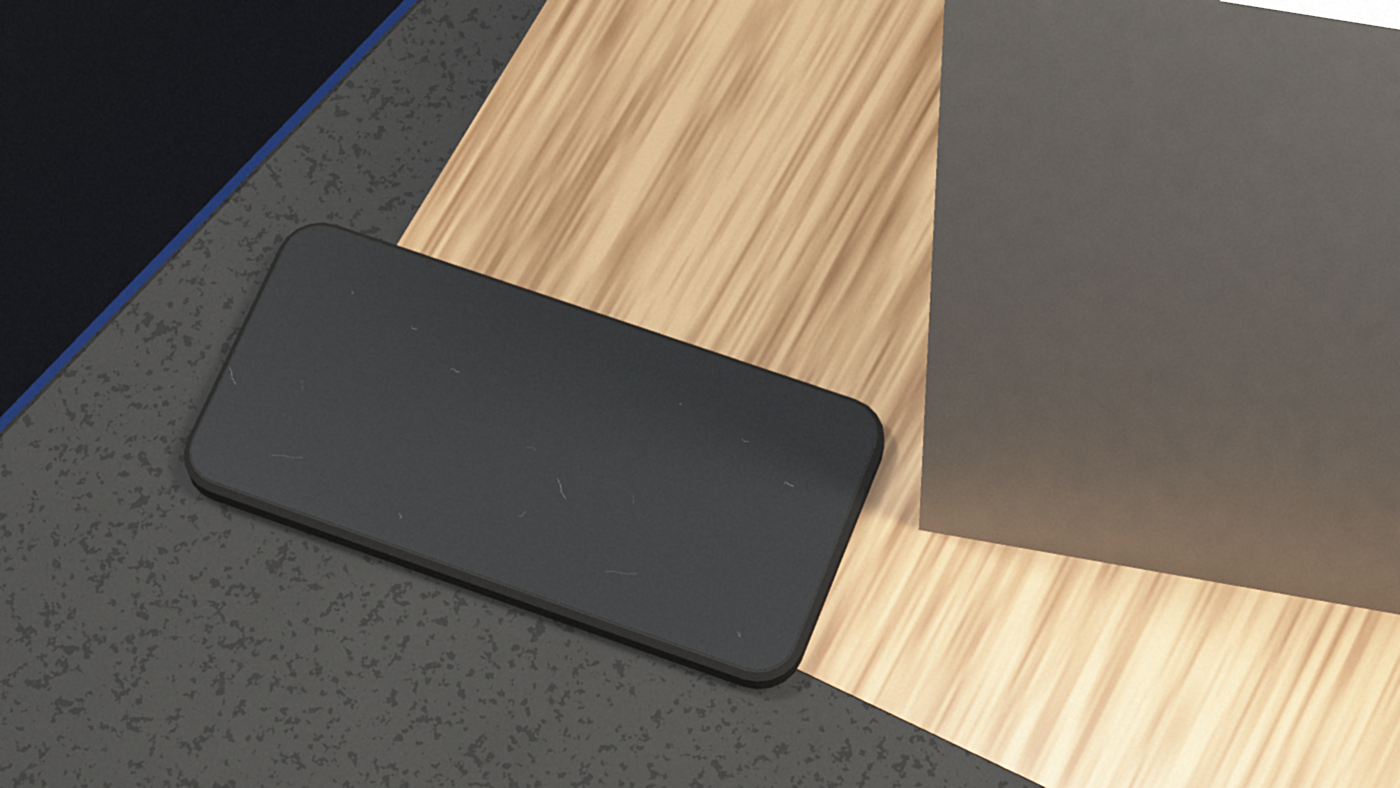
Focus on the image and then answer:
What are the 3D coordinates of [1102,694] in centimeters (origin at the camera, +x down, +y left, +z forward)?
(6.6, -8.8, 81.3)

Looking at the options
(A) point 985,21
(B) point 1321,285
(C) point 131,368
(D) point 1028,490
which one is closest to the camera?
(A) point 985,21

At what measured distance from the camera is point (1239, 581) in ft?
2.690

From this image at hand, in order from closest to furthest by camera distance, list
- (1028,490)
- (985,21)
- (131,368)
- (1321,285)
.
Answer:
(985,21)
(1321,285)
(1028,490)
(131,368)

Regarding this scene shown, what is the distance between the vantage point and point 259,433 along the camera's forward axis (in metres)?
0.837

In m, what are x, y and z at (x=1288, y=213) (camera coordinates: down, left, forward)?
(-0.032, -0.105, 0.663)

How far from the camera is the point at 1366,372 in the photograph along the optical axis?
2.342 feet

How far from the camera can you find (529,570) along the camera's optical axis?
82.1cm

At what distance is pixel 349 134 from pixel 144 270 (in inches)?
33.47

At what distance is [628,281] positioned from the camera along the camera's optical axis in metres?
0.859

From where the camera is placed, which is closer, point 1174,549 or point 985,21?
point 985,21

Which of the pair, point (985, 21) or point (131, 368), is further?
point (131, 368)

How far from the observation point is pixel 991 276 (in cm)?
71.0

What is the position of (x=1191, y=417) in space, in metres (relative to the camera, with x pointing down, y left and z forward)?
(0.005, -0.099, 0.748)

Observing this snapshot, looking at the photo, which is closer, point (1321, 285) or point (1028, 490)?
point (1321, 285)

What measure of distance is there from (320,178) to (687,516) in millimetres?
126

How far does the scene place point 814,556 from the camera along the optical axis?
32.29 inches

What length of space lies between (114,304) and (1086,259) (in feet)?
3.495

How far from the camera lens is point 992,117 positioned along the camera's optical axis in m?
0.653

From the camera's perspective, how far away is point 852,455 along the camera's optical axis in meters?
0.830

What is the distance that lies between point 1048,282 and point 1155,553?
12.7 cm

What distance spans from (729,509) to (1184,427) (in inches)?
4.65

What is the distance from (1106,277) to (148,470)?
251 millimetres
